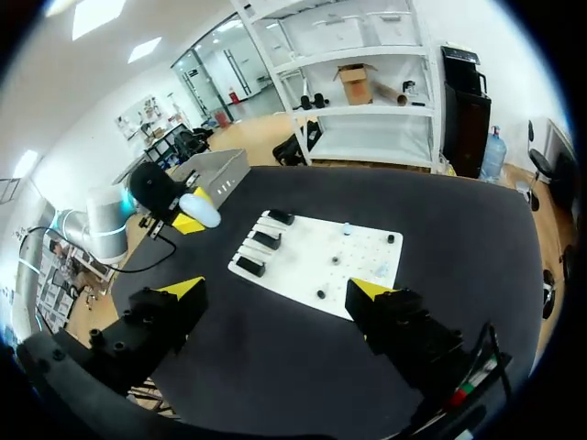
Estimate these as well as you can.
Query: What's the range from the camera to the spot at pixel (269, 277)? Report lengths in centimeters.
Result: around 32.8 centimeters
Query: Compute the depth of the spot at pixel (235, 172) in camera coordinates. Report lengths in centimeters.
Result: around 57.1 centimeters
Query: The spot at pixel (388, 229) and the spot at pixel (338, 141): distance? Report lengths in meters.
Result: around 1.594 meters
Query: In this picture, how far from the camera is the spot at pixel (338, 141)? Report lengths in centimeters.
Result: around 169.0 centimeters
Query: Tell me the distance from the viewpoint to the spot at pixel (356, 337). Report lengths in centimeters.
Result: around 21.3 centimeters
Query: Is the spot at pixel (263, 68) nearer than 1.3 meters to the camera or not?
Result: no
